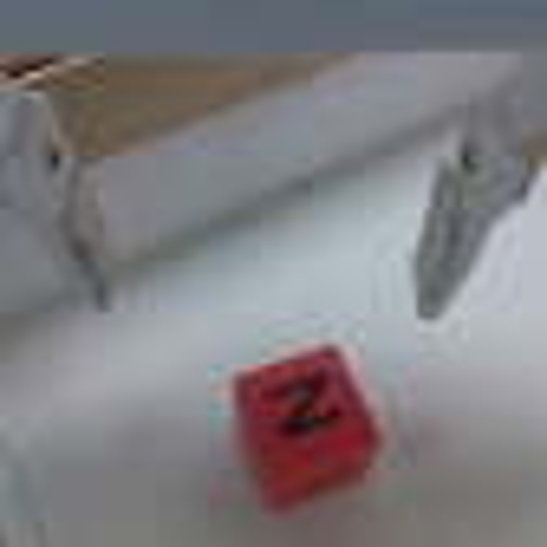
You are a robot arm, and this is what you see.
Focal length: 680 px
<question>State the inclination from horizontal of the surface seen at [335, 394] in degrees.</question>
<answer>~2°.</answer>
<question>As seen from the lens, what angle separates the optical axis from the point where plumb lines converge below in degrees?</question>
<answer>~33°.</answer>
